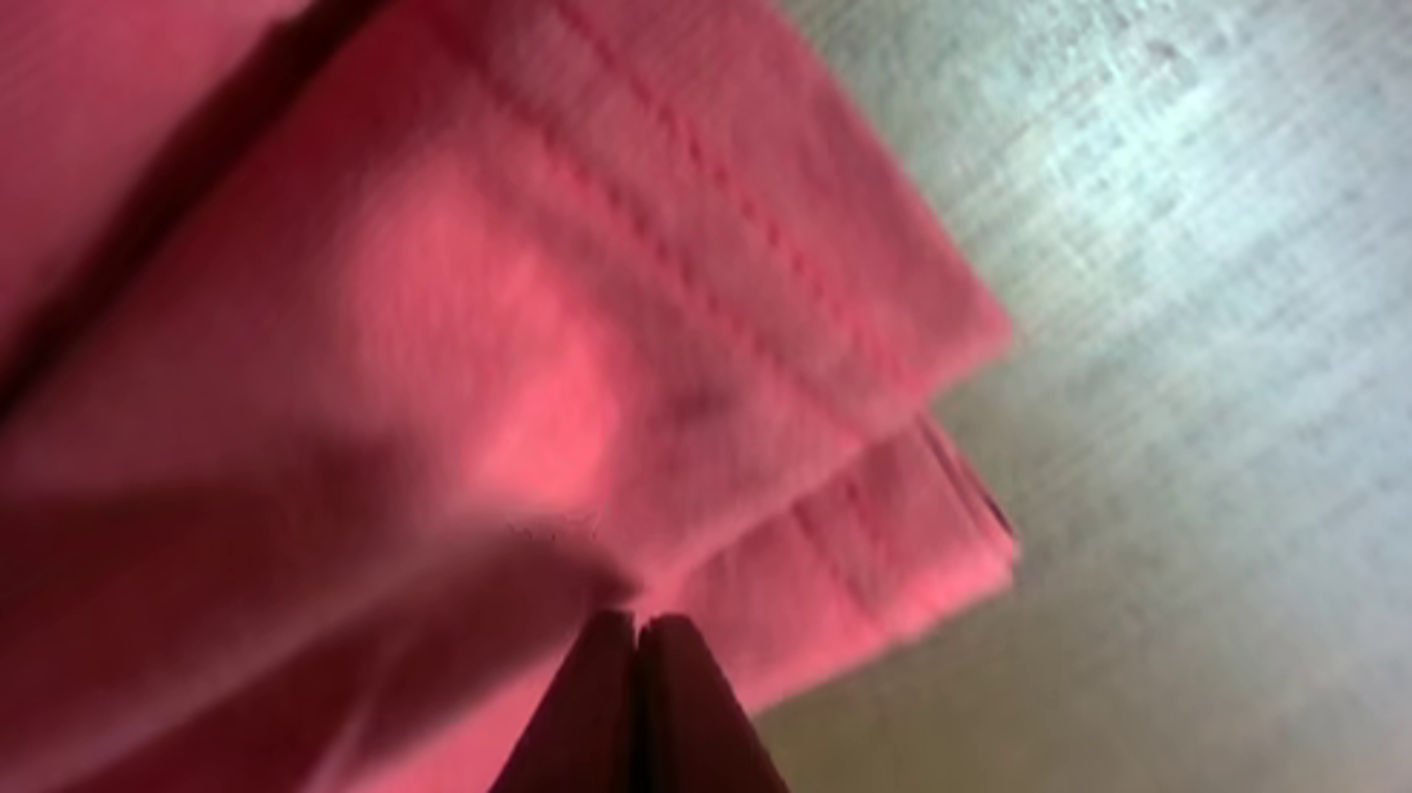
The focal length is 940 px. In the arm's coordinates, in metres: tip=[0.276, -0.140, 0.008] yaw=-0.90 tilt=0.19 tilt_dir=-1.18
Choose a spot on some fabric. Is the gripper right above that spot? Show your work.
Fabric: at (501, 380)
Where the gripper would land: (615, 578)
Error right in the image ≈ -0.011 m
Error up in the image ≈ 0.028 m
Image right, in the arm's axes = (cos(yaw), sin(yaw)) = (cos(-0.90), sin(-0.90)) = (0.622, -0.783)
Image up, in the arm's axes = (-sin(yaw), cos(yaw)) = (0.783, 0.622)
Move = error right × image right + error up × image up = -0.011 × (0.622, -0.783) + 0.028 × (0.783, 0.622) = (0.015, 0.026) m
Target = tip + move = (0.276, -0.140) + (0.015, 0.026) = (0.291, -0.114) m
Distance to move = √(0.015² + 0.026²) = 0.030 m
Lined up (within 0.02 m)? 0.030 ≥ 0.02, so no
